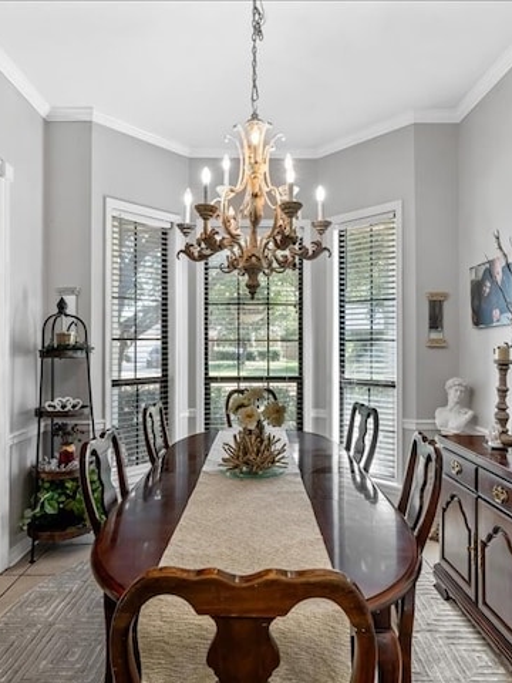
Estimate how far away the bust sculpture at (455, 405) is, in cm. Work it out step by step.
Endpoints: (455, 377), (455, 434)
Actual size ≈ 40.0 cm
Size in pixels = 434 - 377 = 57 px
Focal length ≈ 510 px
Distance = focal length × actual size / size in pixels = 510 × 40.0 / 57 = 357.9 cm
